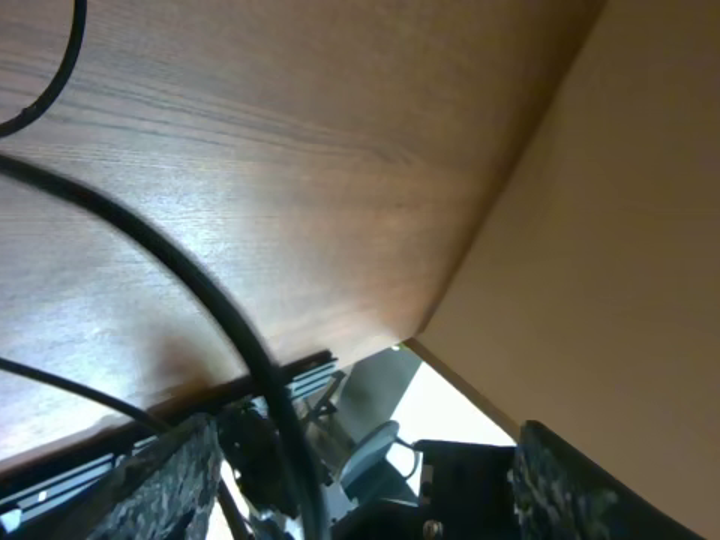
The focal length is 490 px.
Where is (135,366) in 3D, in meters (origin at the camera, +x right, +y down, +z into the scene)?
(-0.211, 0.091, 0.466)

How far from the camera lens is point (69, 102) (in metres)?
0.294

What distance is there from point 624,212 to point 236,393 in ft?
2.187

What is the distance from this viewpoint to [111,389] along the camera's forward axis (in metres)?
0.459

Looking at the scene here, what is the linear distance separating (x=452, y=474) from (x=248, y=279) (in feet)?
1.202

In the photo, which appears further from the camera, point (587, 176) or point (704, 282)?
point (587, 176)

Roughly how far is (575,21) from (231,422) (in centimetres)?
75.9

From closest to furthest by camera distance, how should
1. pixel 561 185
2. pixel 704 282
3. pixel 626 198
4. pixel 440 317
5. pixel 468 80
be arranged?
pixel 468 80
pixel 704 282
pixel 626 198
pixel 561 185
pixel 440 317

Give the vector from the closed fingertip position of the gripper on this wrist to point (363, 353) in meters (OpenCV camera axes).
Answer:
(0.005, 0.116, 0.785)

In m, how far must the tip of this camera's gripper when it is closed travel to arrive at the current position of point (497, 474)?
0.102

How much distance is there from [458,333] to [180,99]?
0.789 meters

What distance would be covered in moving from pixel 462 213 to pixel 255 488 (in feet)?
1.786

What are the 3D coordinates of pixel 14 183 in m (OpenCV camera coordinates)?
(-0.208, -0.052, 0.298)

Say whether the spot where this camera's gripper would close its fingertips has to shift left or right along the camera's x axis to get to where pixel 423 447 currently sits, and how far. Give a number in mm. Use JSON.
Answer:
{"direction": "right", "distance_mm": 24}

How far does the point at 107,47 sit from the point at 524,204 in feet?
2.490

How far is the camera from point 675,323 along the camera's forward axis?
2.467 feet

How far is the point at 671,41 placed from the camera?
2.402ft

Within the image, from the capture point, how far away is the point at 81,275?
1.206 ft

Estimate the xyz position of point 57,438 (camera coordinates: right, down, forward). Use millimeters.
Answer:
(-272, 152, 445)

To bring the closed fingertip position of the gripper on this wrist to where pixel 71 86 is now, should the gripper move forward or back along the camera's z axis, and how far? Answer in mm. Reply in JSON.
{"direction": "forward", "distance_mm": 194}

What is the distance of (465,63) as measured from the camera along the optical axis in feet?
1.901

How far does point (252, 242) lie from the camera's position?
48.5 centimetres

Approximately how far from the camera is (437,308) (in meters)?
1.034

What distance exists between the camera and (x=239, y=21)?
0.342m

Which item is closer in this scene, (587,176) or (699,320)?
(699,320)

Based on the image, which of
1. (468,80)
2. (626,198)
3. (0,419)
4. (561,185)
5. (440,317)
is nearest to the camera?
(0,419)

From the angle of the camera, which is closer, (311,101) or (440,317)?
(311,101)
